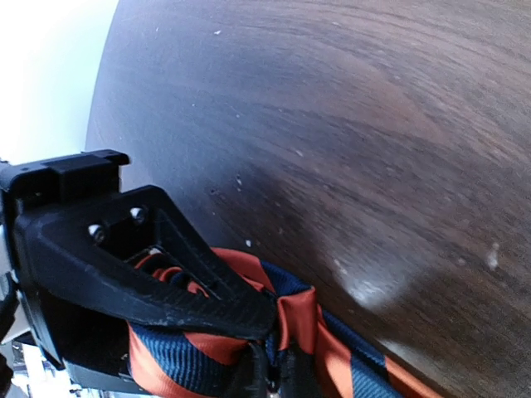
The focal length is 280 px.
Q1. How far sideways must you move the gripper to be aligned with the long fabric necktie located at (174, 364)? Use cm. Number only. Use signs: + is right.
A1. -3.0

